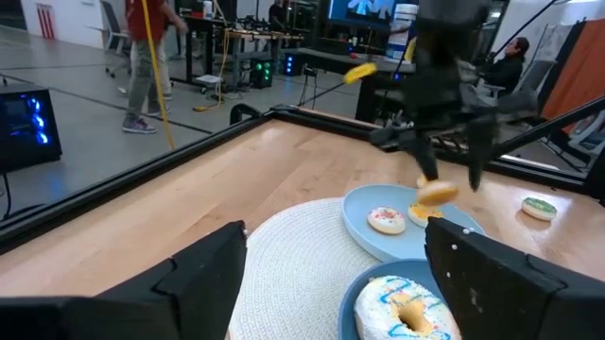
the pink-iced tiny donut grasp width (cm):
4.7
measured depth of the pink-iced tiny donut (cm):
39.4
